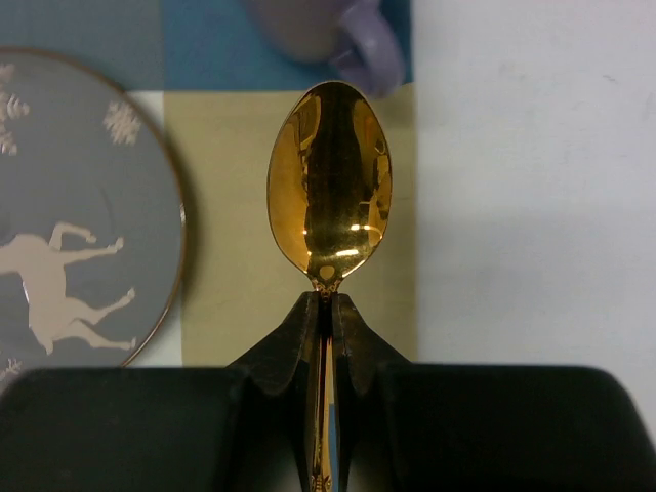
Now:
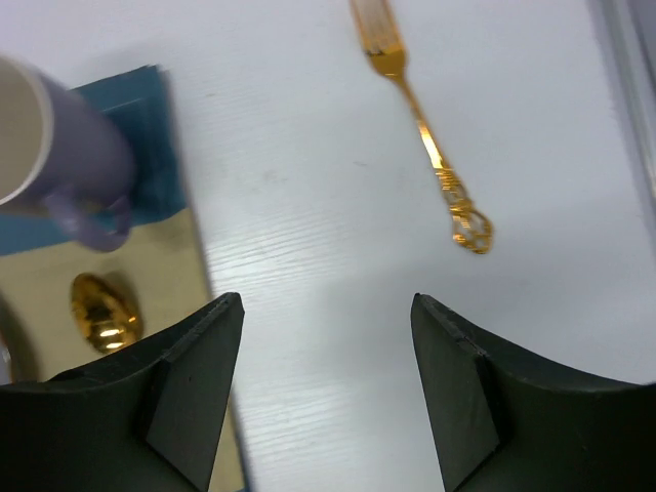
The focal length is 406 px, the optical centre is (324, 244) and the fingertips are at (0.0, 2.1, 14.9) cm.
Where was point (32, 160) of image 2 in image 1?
out of view
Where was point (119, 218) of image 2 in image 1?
[347, 73]
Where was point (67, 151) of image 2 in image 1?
out of view
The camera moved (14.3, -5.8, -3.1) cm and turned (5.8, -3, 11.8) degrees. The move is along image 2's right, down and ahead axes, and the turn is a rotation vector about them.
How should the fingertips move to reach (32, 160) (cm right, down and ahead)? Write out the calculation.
Same point in image 1: out of view, so can't triangulate
Depth ~ 20.2 cm
Right of the camera ~ -14.8 cm
Down from the camera ~ -4.3 cm
From the fingertips = (right, down, depth) - fingertips = (-14.8, -4.3, 20.2) - (0.0, 2.1, 14.9) = (-14.8, -6.4, 5.3) cm
Would closing now pinch that exact spot? no
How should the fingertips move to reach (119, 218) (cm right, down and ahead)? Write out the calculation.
Same point in image 1: (347, 73)
Lens distortion: small
Corrected for the turn = (347, 73) rotated by (-5.8, 3, -11.8) degrees = (337, 116)
Shift in x = 337 - 119 = 218 px
Pixels from centre = 337 - 324 = 13 px
Depth = (focal length * move right - pixels from centre * move ahead) / shift = (406 * 14.3 - 13 * (-3.1)) / 218 = (5805.8 - (-40.3)) / 218 = 5846.1 / 218 = 26.8 cm
Right of the camera ~ -13.7 cm
Down from the camera ~ -1.7 cm
From the fingertips = (right, down, depth) - fingertips = (-13.7, -1.7, 26.8) - (0.0, 2.1, 14.9) = (-13.7, -3.8, 11.9) cm
Would closing now pinch that exact spot? no
